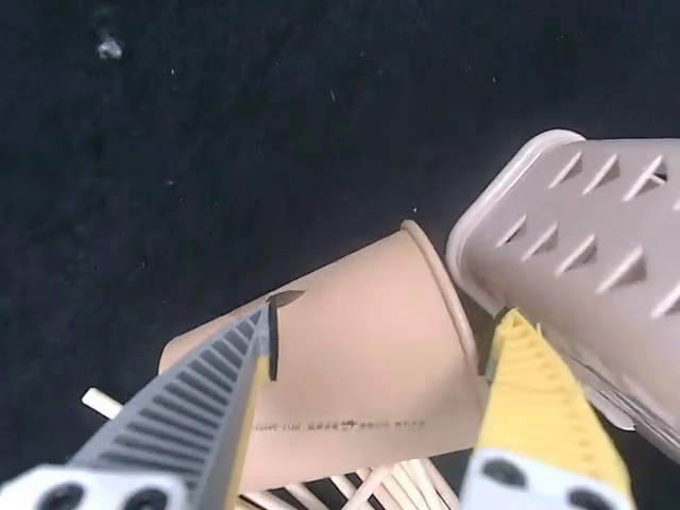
Now find how far the surface at [236, 378] is from the surface at [30, 313]. Answer in cm. Digits only.
10.2
From where this photo was taken, how far away is the surface at [236, 378] (cm)? Digits only.
10.0
Give an estimate of the distance between the surface at [291, 192] and the surface at [381, 136]. Answer in cm. Digits only.
3.5
Which is the far one, the surface at [33, 417] or the surface at [629, 439]?
surface at [629, 439]
Is the surface at [381, 136] less than 9.4cm out from the lens? (Y/N)
N
I'm wondering how far the surface at [33, 417] is from the surface at [133, 98]. Answer in cm. Digits only.
11.8
How far into the scene is the surface at [291, 192], counting from the camera (cm)? Digits only.
16.2
